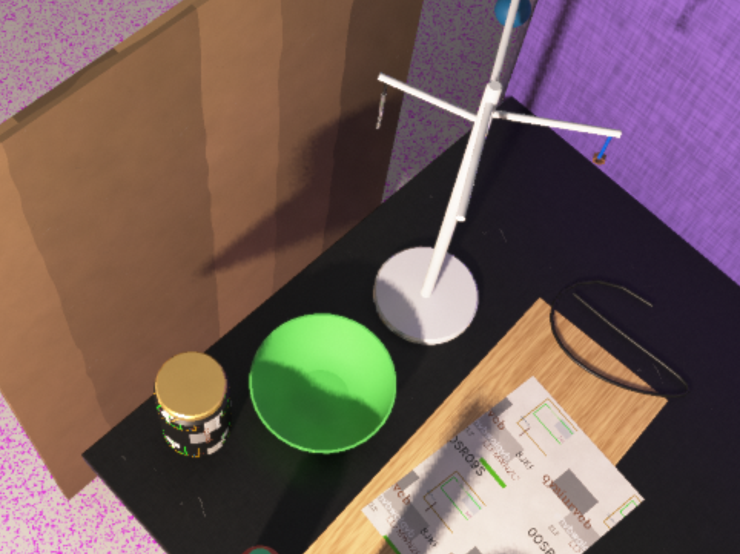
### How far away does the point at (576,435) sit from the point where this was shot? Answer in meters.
The point at (576,435) sits about 1.45 m away.

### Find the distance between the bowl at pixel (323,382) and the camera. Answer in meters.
Close to 1.45 m.

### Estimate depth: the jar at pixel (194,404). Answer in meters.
Approximately 1.26 m.

